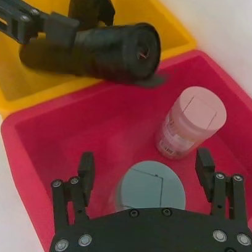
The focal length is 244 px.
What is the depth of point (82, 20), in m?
0.328
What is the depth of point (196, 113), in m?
0.224
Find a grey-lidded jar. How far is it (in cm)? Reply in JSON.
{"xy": [150, 186], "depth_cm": 17.4}
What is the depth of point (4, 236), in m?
0.204
